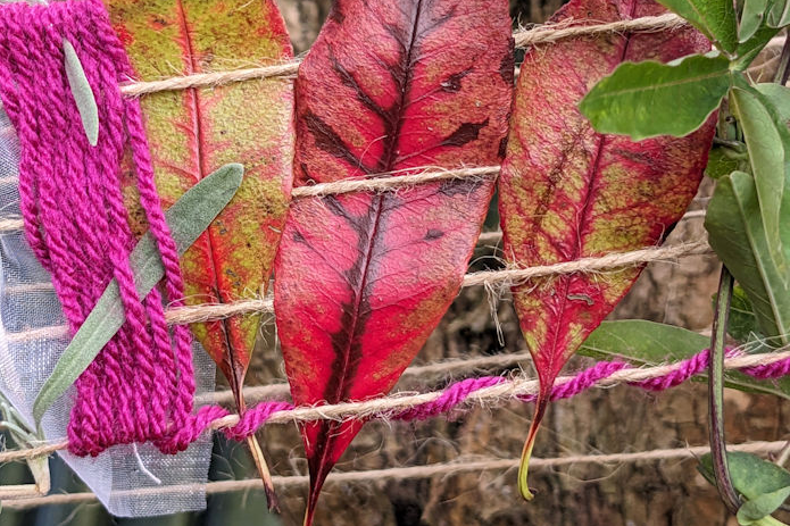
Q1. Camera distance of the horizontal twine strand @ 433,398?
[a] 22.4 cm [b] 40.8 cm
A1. [a]

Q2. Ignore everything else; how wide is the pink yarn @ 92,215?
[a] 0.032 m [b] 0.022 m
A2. [b]

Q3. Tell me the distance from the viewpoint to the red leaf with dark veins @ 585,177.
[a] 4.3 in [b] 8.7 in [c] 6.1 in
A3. [b]

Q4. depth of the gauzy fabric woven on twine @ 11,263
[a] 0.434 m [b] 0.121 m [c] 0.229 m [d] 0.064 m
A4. [c]

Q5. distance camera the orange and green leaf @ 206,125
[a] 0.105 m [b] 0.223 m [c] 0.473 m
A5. [b]

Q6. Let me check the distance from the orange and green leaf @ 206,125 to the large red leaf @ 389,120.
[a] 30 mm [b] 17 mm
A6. [a]

